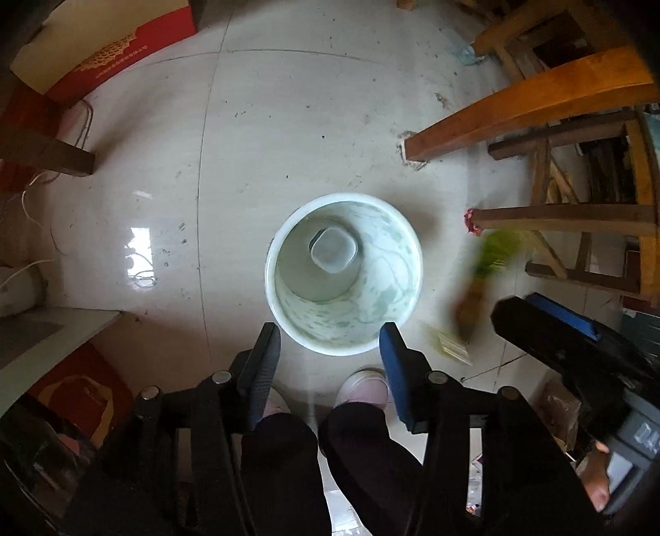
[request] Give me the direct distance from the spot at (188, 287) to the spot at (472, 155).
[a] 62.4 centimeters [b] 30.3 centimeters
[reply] [a] 62.4 centimeters
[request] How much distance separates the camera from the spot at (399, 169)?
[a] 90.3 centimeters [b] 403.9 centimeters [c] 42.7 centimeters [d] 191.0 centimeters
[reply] [c] 42.7 centimeters
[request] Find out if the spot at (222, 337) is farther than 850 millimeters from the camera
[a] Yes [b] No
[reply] [b] No
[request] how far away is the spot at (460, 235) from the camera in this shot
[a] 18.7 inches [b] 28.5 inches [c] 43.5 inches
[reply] [a] 18.7 inches
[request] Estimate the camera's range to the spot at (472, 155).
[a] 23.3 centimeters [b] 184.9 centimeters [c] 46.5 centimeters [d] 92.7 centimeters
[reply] [c] 46.5 centimeters
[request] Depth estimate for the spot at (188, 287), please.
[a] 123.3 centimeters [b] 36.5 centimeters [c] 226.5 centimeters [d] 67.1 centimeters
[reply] [b] 36.5 centimeters
